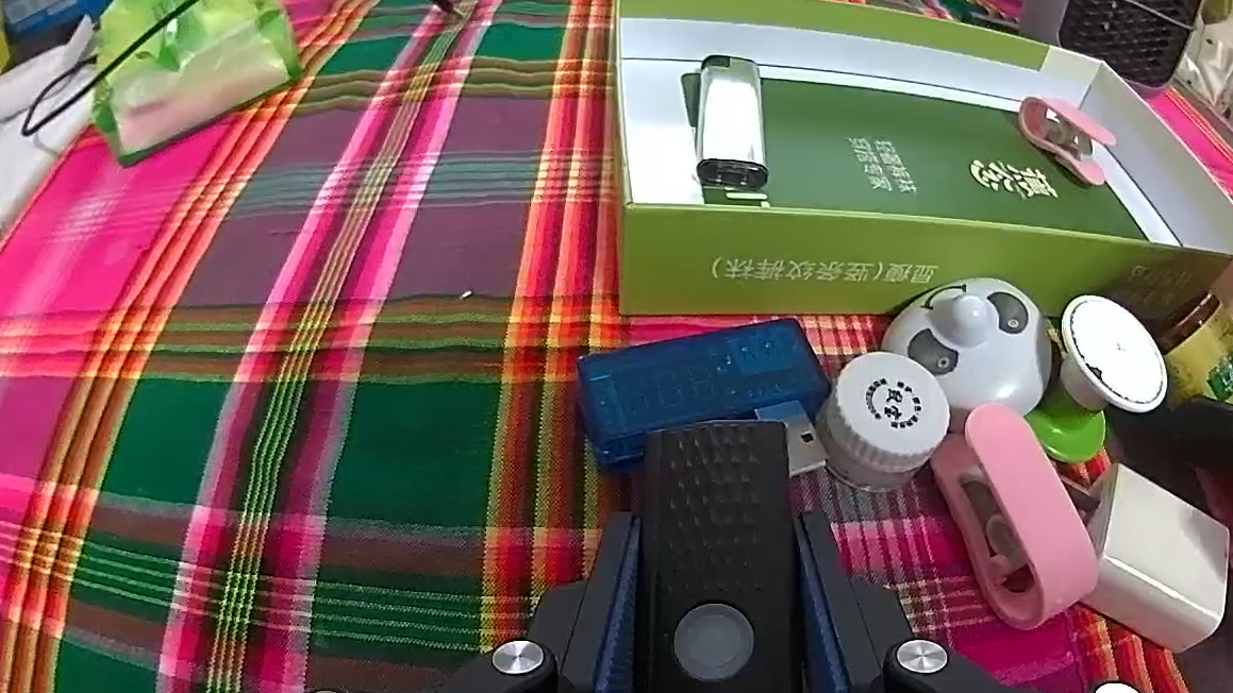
Question: If you scanned the image starting at its left edge, which would you reach last, the green plastic packet at x=231, y=50 or the white screw cap at x=886, y=410?
a: the white screw cap
b: the green plastic packet
Answer: a

Question: Suppose the image is mirrored across its horizontal midline. Is the pink loop-shaped holder at x=1034, y=559 then left or right of centre?
a: left
b: right
Answer: b

Question: Keeping the green plastic packet at x=231, y=50 visible while masking the white screw cap at x=886, y=410, from which side of the image should a card slide in: left or right?
a: left
b: right
Answer: b

